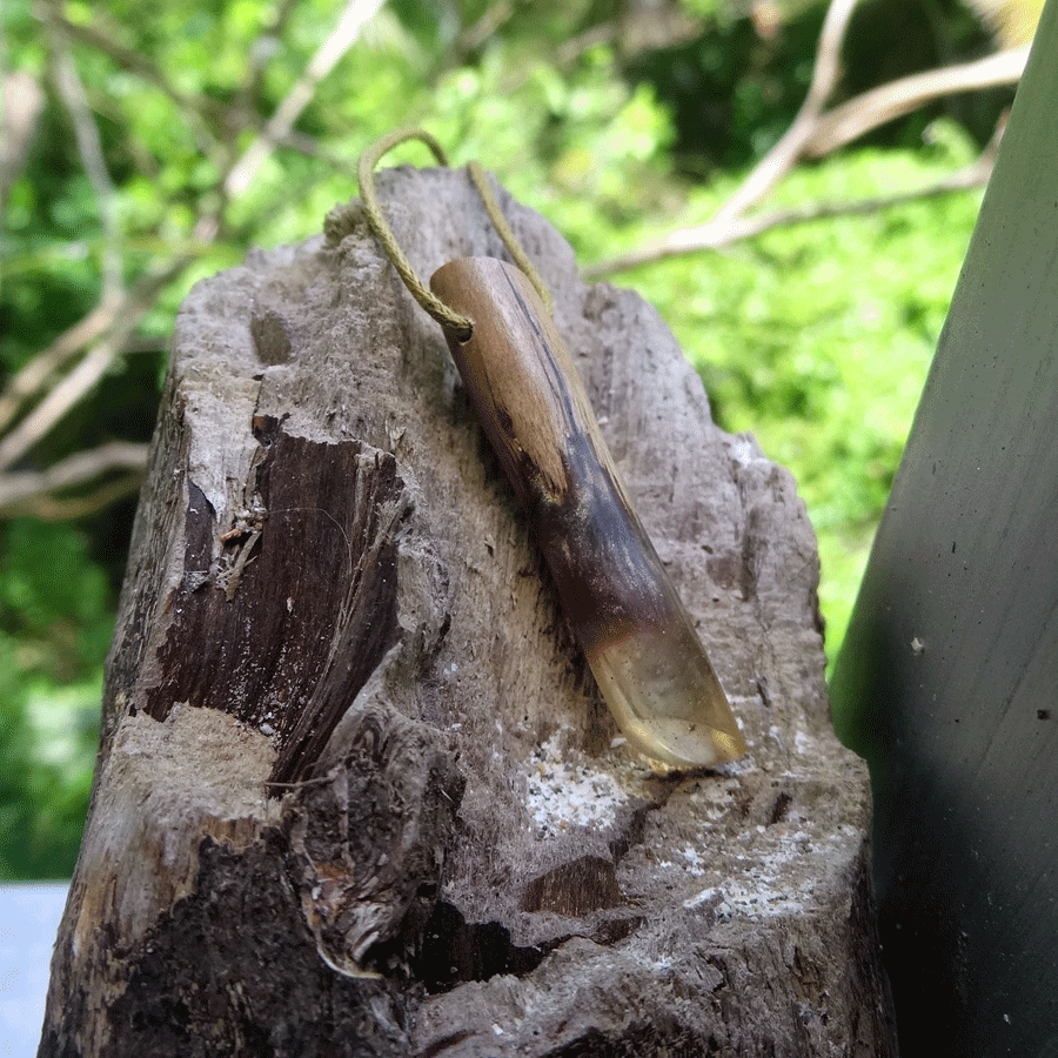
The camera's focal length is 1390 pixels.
The real-world length of the pendant with translucent resin tip near (586, 519) comes to approximately 0.059 m.
Side to side, the width of the hanging cord loop is about 0.014 m.
The image puts the hanging cord loop at a depth of 0.155 m.
